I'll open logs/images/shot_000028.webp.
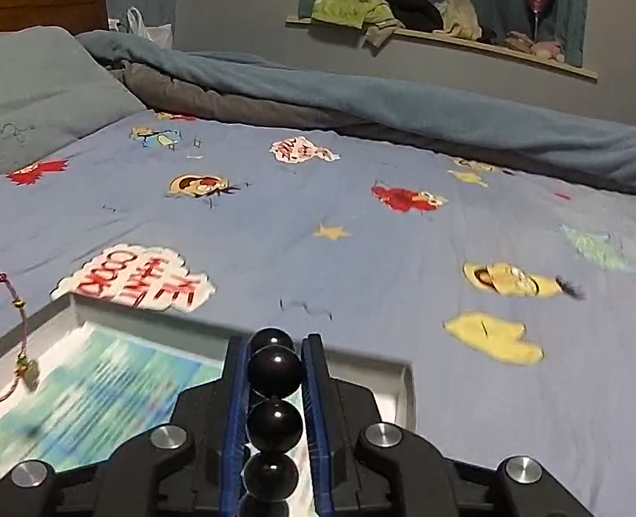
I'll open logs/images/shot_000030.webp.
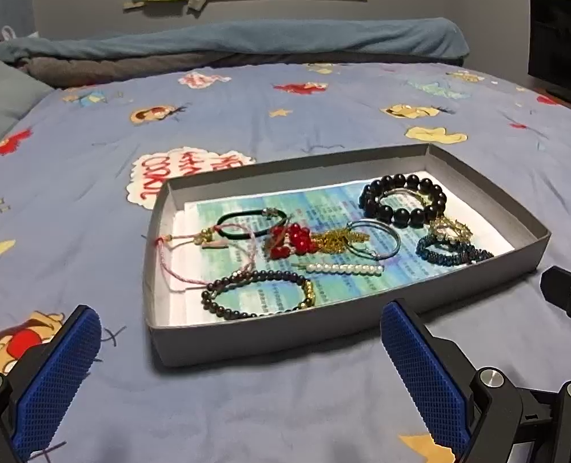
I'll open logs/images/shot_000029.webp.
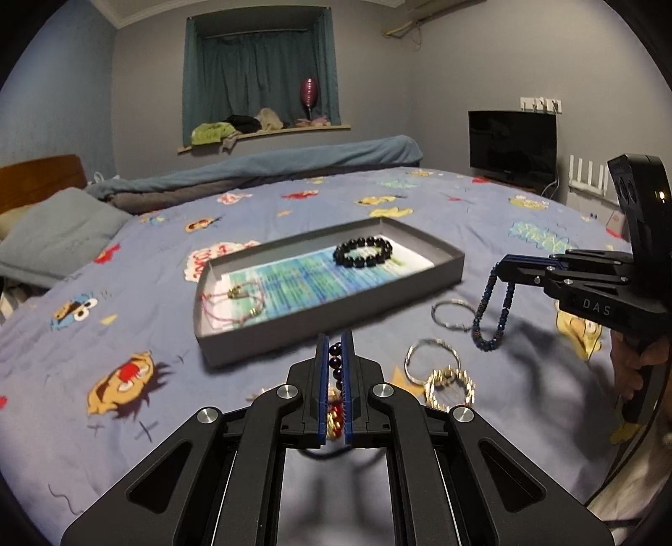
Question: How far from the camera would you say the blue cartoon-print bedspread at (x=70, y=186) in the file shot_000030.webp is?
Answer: Roughly 36.7 cm.

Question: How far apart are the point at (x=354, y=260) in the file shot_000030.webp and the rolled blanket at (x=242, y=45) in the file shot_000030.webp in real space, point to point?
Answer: ~101.7 cm

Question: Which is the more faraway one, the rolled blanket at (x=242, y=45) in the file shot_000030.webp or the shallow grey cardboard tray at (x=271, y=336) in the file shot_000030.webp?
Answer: The rolled blanket, it's more distant.

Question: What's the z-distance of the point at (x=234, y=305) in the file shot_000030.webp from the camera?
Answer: Looks like 22.6 cm.

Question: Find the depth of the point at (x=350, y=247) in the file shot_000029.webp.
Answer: That's 39.3 cm.

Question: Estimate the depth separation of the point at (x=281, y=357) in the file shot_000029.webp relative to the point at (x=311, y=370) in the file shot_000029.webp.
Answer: 12.4 cm farther.

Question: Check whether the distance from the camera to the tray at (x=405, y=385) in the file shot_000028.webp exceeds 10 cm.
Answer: Yes.

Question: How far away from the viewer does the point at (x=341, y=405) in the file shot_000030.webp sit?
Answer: Roughly 16.3 cm.

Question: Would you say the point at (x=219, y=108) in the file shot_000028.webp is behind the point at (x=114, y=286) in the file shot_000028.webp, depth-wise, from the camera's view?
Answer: Yes.

